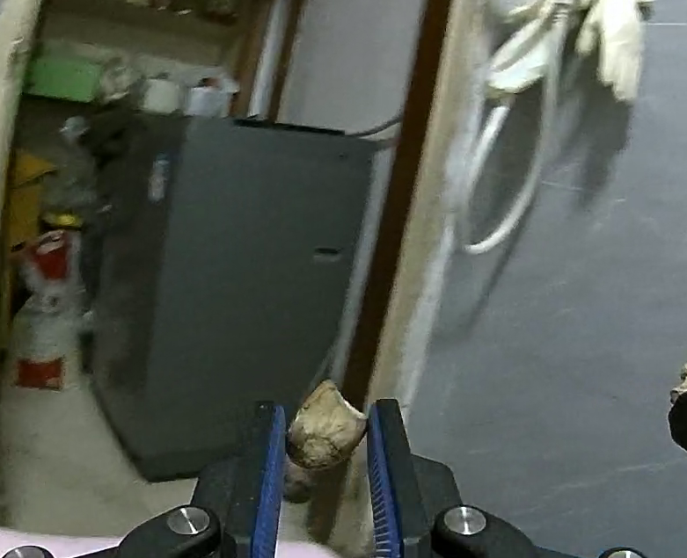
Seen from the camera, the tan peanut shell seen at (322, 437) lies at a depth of 11.7 cm.
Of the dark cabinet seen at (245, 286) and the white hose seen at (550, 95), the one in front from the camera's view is the white hose.
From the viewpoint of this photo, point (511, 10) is 77.7 cm away.
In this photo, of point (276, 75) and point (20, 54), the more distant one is point (276, 75).
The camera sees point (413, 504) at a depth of 8.4 cm.
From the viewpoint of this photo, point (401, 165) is 97.0 cm away.
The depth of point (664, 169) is 68.6 cm.
